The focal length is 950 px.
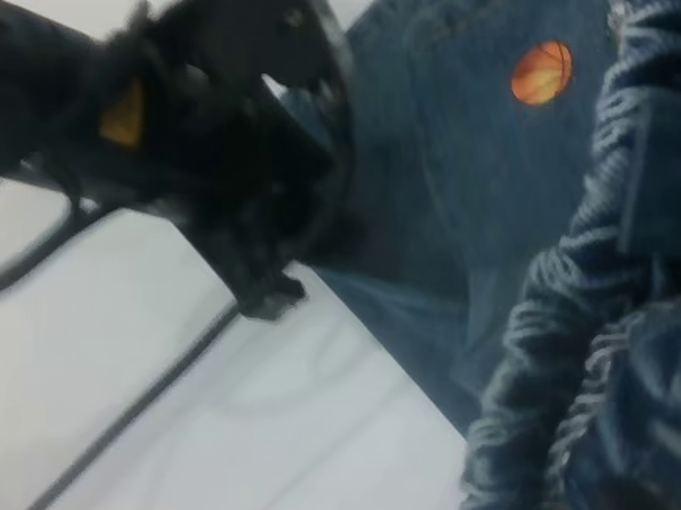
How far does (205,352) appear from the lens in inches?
18.65

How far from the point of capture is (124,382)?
502 millimetres

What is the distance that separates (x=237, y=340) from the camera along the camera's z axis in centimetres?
46.4

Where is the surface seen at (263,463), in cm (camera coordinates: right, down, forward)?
(-3.5, 9.5, 43.1)

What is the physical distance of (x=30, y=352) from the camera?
55.4 cm

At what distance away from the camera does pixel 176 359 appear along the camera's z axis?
1.585 feet

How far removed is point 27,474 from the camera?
1.731 ft

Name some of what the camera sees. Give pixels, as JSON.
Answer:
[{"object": "waistband", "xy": [573, 308]}]

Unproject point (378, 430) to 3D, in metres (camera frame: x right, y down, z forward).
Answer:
(0.016, 0.074, 0.400)

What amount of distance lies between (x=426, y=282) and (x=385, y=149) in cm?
7.0

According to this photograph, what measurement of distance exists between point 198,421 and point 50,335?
0.437ft

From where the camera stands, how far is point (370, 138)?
17.34 inches

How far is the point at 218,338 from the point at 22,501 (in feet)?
0.522

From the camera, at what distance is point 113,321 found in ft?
1.710

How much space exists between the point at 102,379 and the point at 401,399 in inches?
7.59
